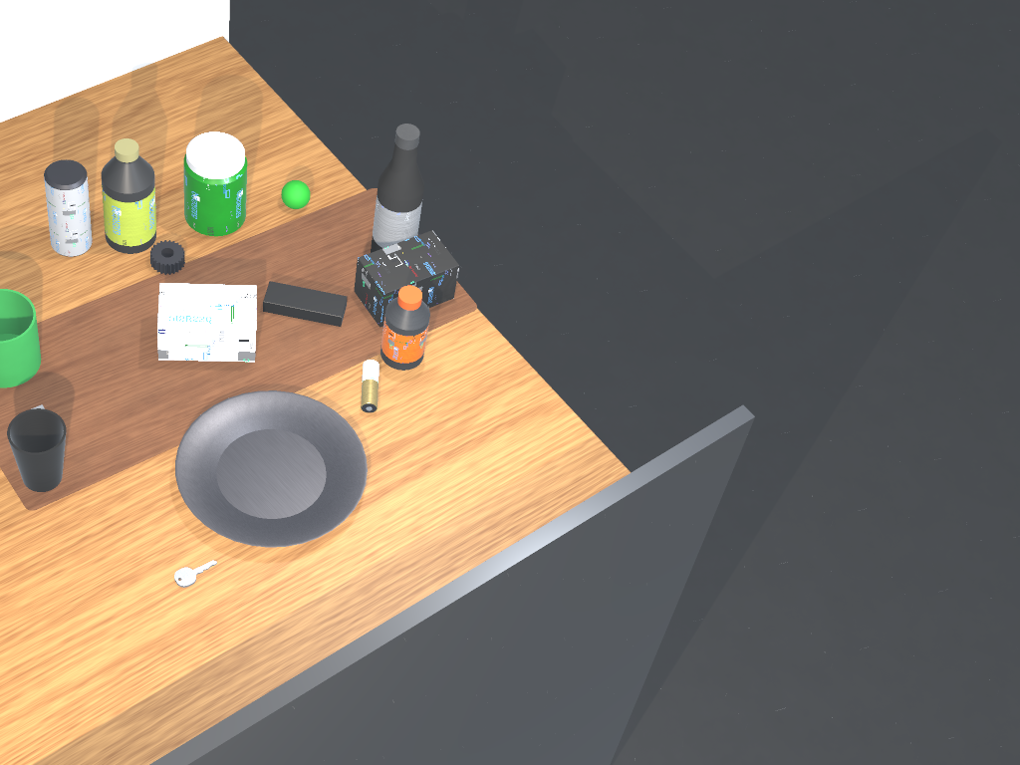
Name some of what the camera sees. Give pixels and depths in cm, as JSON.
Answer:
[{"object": "jar", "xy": [215, 183], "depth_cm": 225.7}, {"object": "key", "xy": [190, 574], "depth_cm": 201.6}]

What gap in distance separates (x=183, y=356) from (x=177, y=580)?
324 mm

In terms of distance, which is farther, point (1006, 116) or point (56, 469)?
point (1006, 116)

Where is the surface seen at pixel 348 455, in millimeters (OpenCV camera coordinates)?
(-199, 90, 2136)

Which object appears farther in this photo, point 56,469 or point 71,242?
point 71,242

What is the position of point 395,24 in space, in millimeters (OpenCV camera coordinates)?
(-241, -756, 3675)

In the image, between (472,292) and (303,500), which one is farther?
(472,292)

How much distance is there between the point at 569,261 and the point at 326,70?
677mm

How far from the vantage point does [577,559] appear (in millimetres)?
1900

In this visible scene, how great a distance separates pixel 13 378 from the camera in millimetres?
2134

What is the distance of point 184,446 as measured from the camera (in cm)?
210.6

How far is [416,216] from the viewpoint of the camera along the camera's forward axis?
2281mm

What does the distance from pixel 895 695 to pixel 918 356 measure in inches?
29.21

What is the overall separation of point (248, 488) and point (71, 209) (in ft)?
1.438

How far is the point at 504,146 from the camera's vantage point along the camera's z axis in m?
3.495

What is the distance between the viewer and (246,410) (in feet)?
7.077

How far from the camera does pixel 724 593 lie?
9.572 feet

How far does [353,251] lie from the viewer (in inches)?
92.88
